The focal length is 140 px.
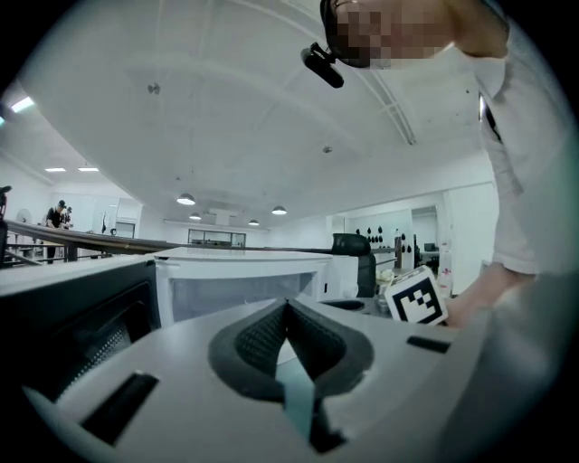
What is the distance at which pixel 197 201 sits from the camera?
19.076 ft

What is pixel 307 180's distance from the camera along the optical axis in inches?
194.33

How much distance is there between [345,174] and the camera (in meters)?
4.10

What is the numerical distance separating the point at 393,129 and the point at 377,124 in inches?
18.97

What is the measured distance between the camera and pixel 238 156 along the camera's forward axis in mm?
3580

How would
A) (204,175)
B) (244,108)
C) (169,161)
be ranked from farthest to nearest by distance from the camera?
(204,175) > (169,161) > (244,108)

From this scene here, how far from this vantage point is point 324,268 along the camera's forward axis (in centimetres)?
32.4

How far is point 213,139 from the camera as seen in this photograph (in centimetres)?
281.8

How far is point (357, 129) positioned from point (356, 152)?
823mm

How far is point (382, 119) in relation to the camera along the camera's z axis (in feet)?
7.00

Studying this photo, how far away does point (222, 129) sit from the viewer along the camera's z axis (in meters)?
2.57

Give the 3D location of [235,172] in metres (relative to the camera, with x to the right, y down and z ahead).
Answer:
(-1.820, -1.972, 4.240)

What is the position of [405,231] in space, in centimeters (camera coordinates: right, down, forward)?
(410.7, 2.4, 397.1)

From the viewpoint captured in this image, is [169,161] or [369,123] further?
[169,161]

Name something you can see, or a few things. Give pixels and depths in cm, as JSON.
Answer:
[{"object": "black office chair", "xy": [353, 250], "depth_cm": 95.6}]

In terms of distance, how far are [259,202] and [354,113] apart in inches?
207.65

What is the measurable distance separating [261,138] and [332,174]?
2.62 metres

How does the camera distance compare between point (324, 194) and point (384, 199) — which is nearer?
point (384, 199)
